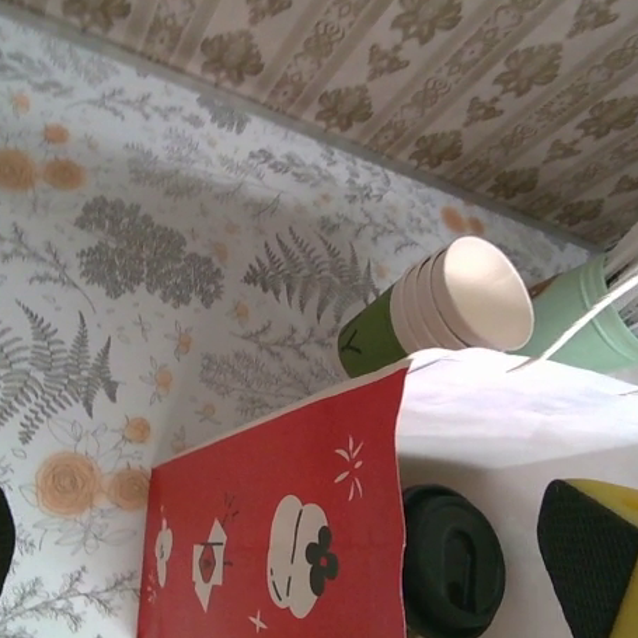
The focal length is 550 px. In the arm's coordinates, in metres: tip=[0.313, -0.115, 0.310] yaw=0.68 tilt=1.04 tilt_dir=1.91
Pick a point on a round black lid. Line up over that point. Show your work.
Round black lid: pixel (453, 567)
Spot straight below the gripper: (29, 574)
Error right in the picture ≈ 0.215 m
Error up in the picture ≈ 0.001 m
Picture right, in the arm's axes = (cos(yaw), sin(yaw)) = (cos(0.68), sin(0.68)) = (0.778, 0.629)
Picture up, in the arm's axes = (-sin(yaw), cos(yaw)) = (-0.629, 0.778)
Move = error right * picture right + error up * picture up = 0.215 * (0.778, 0.629) + 0.001 * (-0.629, 0.778) = (0.167, 0.136) m
New position = tip + move = (0.313, -0.115) + (0.167, 0.136) = (0.480, 0.021) m
Distance to move = sqrt(0.167^2 + 0.136^2) = 0.215 m
Lined up before the move (within 0.02 m)? 0.215 >= 0.02, so no
